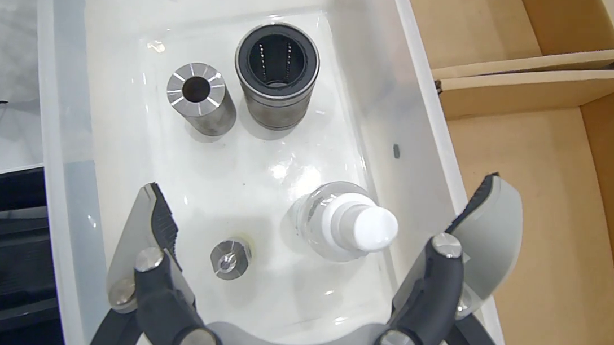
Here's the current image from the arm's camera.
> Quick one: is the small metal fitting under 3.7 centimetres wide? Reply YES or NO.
YES.
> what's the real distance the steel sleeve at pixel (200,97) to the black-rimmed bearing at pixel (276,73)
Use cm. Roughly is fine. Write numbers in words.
Six centimetres.
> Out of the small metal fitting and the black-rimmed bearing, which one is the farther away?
The black-rimmed bearing.
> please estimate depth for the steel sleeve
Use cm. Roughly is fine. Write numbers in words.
Eighteen centimetres.
